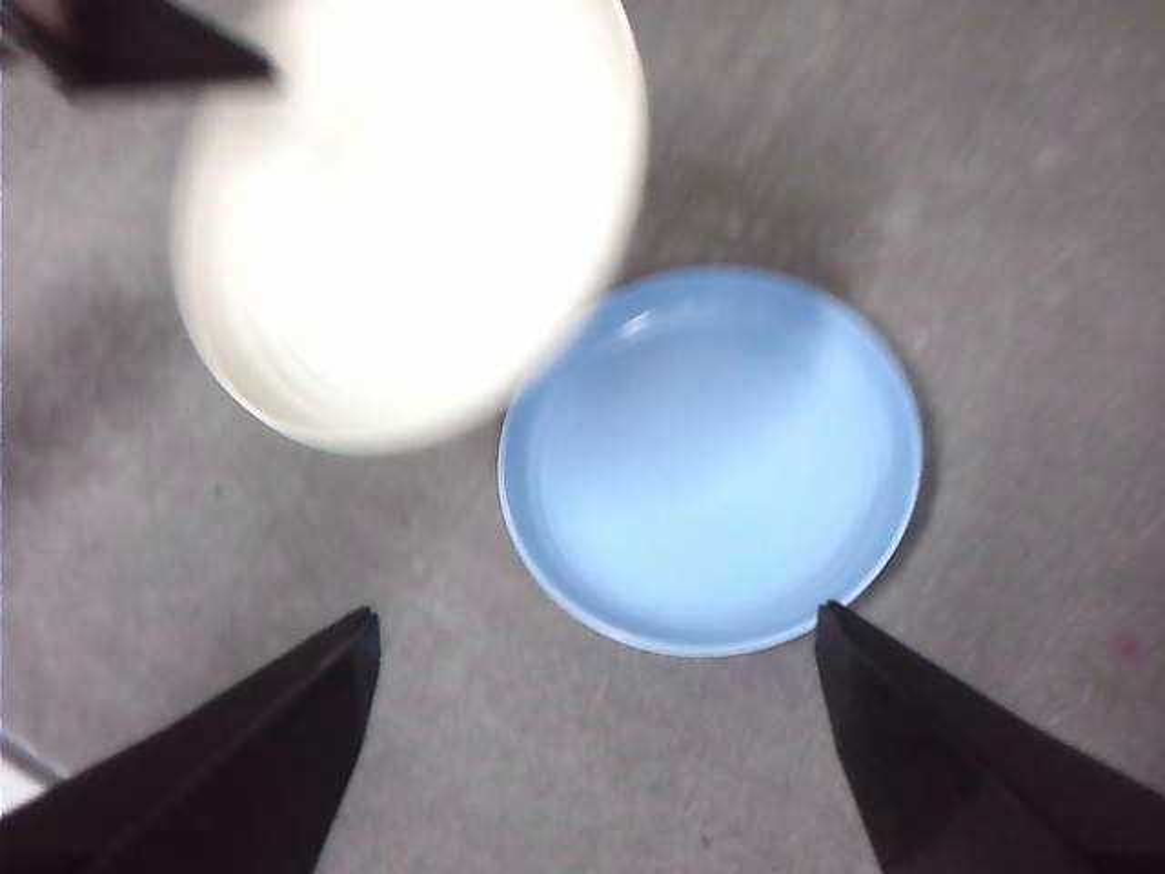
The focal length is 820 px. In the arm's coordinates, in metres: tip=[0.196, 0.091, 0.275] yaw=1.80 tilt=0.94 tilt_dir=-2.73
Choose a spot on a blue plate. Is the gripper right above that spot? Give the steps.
Blue plate: pixel (710, 468)
Where the gripper would land: (741, 826)
Error right in the picture ≈ -0.001 m
Error up in the picture ≈ 0.160 m
Picture right, in the arm's axes = (cos(yaw), sin(yaw)) = (cos(1.80), sin(1.80)) = (-0.227, 0.974)
Picture up, in the arm's axes = (-sin(yaw), cos(yaw)) = (-0.974, -0.227)
Move = error right × picture right + error up × picture up = -0.001 × (-0.227, 0.974) + 0.160 × (-0.974, -0.227) = (-0.156, -0.037) m
New position = tip + move = (0.196, 0.091) + (-0.156, -0.037) = (0.040, 0.054) m
Distance to move = √((-0.156)² + (-0.037)²) = 0.160 m
Lined up (within 0.02 m)? 0.160 ≥ 0.02, so no
